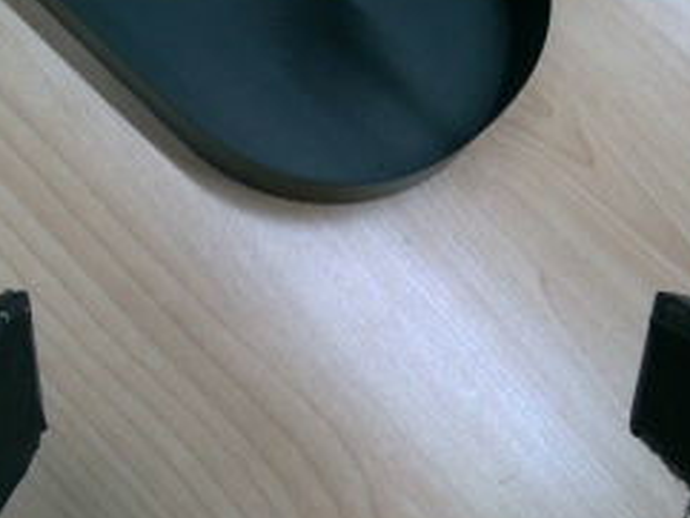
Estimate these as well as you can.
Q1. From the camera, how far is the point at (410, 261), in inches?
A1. It's about 9.4 in away.

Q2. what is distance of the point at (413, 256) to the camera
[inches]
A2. About 9.4 in from the camera.

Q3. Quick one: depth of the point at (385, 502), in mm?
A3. Depth: 222 mm.

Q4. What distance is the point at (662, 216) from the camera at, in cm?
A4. It's about 26.3 cm away.

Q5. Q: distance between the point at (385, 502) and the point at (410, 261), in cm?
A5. Just about 8.8 cm.

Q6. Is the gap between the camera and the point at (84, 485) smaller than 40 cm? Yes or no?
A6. Yes.

